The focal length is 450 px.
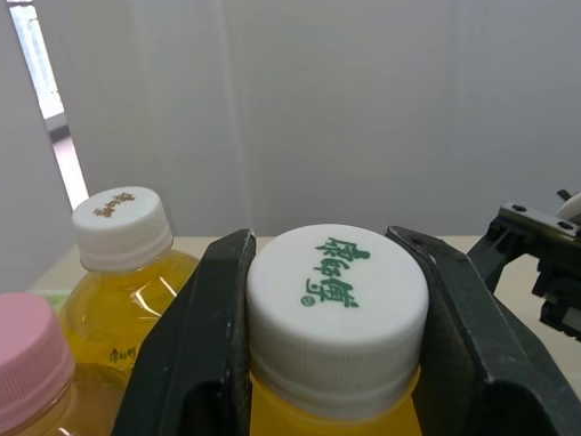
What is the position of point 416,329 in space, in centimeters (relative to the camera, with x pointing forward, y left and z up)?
(7.0, -1.9, -1.7)

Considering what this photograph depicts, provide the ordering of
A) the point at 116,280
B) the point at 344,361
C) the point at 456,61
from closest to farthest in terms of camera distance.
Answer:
the point at 344,361 < the point at 116,280 < the point at 456,61

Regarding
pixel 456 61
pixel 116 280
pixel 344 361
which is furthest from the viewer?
pixel 456 61

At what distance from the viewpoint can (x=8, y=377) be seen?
96 millimetres

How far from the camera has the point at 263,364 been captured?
7.5 centimetres

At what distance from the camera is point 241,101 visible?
2.604ft

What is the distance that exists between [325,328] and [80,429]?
0.083m

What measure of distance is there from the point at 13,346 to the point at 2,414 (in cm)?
1.4

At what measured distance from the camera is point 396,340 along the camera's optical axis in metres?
0.067

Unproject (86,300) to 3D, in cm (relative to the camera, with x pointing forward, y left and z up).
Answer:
(15.2, 6.9, -2.8)

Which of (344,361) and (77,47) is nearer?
(344,361)

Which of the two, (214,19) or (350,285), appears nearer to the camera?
(350,285)

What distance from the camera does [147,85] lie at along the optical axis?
2.544 feet

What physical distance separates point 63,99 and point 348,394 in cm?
88.6

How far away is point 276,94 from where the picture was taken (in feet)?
2.580

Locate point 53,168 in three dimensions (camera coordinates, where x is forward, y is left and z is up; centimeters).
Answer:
(78.8, 42.4, 8.9)

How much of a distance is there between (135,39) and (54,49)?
15.4cm

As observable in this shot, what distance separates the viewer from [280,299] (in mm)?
73

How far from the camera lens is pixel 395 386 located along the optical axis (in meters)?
0.072

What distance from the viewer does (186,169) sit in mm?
858

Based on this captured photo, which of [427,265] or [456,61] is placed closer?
[427,265]

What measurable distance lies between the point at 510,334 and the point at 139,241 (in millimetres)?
112

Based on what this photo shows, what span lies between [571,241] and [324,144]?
66.0cm
